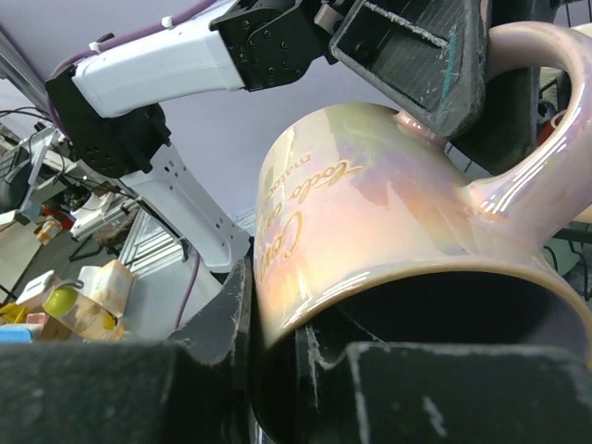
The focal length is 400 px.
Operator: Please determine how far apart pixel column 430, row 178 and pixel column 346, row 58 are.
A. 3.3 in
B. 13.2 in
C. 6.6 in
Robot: A
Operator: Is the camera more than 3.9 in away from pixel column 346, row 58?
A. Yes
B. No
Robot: A
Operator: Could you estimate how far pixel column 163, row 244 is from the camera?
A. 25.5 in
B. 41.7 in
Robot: B
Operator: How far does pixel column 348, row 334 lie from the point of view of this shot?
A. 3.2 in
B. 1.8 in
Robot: A
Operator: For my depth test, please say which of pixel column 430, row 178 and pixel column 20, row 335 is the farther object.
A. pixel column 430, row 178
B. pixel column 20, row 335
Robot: B
